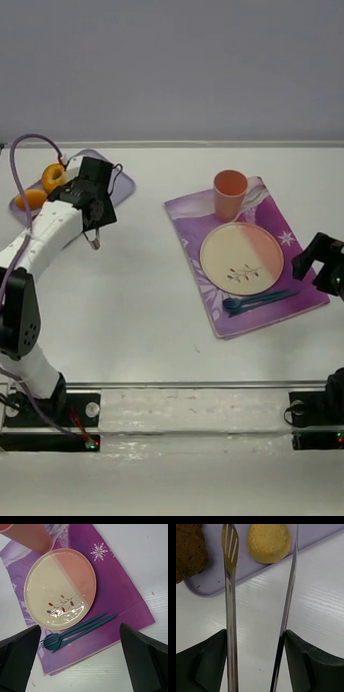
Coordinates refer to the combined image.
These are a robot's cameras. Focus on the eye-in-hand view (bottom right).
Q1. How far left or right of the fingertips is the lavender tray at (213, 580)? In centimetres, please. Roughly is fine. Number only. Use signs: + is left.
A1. +8

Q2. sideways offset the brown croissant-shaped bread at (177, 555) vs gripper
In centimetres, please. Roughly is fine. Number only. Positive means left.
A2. +10

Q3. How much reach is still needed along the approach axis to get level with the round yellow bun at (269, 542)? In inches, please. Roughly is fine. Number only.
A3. 5

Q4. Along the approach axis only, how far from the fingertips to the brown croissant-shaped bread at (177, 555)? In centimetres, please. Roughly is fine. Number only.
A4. 10

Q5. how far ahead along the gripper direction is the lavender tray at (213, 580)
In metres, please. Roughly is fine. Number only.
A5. 0.12

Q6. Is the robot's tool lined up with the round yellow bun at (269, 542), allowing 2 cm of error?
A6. No.

